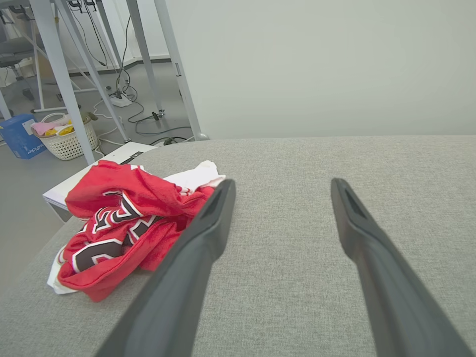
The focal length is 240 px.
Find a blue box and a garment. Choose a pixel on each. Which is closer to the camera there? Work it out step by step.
Blue box: pixel (25, 144), depth ≈ 117.4 cm
Garment: pixel (137, 213), depth ≈ 21.5 cm
Depths: 21.5 < 117.4
Answer: garment
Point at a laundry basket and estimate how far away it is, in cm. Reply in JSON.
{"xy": [62, 145], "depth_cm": 111.6}
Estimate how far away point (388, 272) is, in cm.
6.2
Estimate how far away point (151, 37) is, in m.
2.402
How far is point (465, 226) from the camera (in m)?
0.255
